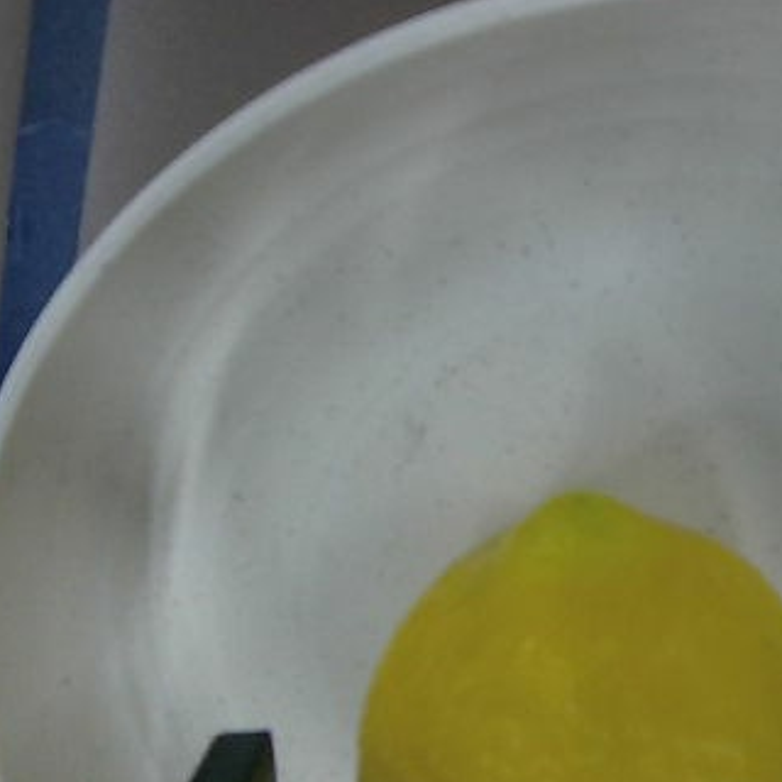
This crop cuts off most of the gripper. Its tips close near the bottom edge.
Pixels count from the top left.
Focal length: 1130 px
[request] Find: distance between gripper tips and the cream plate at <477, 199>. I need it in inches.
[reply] 3 inches
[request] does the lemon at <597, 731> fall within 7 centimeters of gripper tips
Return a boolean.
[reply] true
